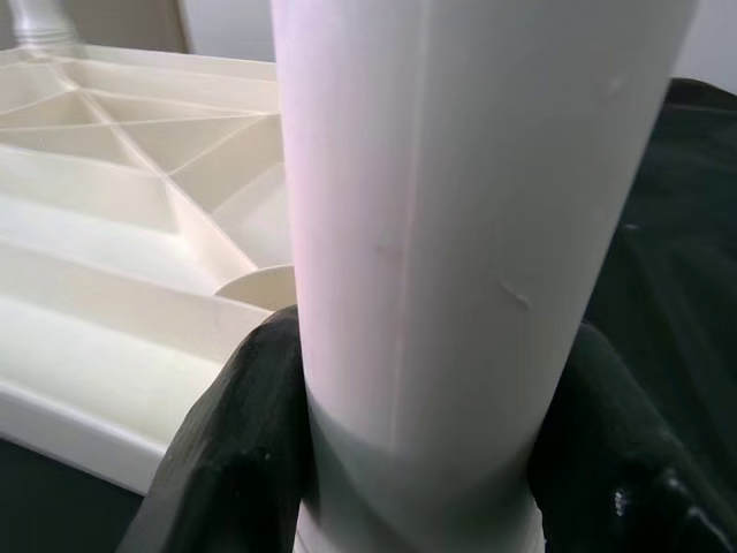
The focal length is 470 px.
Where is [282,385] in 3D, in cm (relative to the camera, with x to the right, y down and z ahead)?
(-1.1, 1.5, 6.1)

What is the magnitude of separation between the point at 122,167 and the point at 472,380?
21.4 cm

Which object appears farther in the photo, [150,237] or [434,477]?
[150,237]

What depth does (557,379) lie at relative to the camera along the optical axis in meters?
0.060

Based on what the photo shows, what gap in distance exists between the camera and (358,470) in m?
0.062

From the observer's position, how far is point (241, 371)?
0.063 m

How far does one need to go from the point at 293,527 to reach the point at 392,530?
14mm

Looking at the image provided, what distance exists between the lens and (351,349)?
0.055m

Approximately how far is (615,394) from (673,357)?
15.2 cm

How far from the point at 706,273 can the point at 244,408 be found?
233mm

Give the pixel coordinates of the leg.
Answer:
[460,232]

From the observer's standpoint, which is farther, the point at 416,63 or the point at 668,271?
the point at 668,271

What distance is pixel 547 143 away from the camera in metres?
0.045

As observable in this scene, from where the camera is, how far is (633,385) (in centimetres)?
6.1

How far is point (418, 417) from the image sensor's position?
0.181ft

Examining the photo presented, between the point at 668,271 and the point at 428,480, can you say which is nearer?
the point at 428,480

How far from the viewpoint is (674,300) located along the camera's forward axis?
0.204 meters

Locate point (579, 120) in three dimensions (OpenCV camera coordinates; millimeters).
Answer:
(21, -14, 45)
